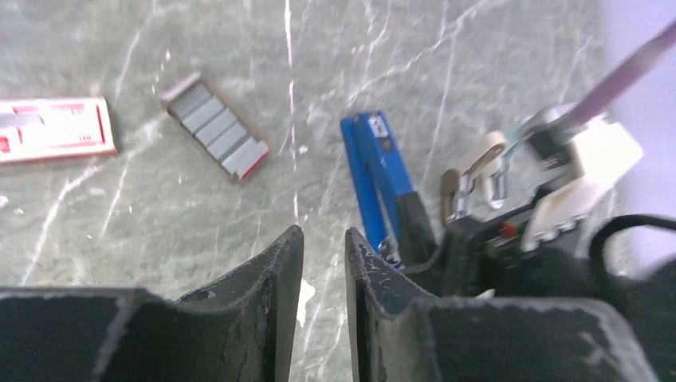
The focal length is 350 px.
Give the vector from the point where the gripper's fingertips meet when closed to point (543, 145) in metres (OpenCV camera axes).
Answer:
(0.111, -0.042, 0.025)

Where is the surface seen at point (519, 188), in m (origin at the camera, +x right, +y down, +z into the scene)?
(0.239, -0.006, 0.449)

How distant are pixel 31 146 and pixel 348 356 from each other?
0.280m

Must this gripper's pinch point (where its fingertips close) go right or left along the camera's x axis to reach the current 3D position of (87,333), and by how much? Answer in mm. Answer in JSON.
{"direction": "left", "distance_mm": 17}

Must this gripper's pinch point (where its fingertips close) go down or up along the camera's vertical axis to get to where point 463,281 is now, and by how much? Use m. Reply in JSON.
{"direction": "down", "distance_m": 0.033}

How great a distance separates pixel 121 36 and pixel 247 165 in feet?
0.427

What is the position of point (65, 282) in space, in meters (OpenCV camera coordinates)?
(-0.174, 0.057, 0.218)

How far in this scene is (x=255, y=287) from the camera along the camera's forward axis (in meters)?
0.082

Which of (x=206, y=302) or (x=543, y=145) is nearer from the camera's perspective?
(x=206, y=302)

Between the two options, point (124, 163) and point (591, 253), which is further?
point (124, 163)

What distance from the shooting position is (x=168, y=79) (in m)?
0.262

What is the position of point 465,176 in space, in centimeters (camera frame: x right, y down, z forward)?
(13.7, -1.8, 36.8)

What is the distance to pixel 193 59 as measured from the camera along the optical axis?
0.893 ft

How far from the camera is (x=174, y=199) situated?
25.4 centimetres

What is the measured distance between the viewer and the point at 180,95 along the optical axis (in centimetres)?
25.8

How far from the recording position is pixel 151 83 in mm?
255

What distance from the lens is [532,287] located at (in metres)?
0.193

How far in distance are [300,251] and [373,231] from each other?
7.36 inches

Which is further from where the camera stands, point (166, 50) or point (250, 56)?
point (250, 56)

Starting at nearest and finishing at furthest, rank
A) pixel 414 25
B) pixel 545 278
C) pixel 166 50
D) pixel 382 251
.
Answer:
pixel 545 278 → pixel 166 50 → pixel 382 251 → pixel 414 25

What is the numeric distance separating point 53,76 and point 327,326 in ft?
0.905

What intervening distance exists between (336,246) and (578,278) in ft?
0.604

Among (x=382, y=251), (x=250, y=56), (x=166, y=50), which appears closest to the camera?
(x=166, y=50)

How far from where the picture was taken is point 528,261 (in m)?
0.191

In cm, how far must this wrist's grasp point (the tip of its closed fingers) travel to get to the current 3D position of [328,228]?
16.3

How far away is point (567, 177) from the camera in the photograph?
170mm

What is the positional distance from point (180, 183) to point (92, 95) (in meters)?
0.083
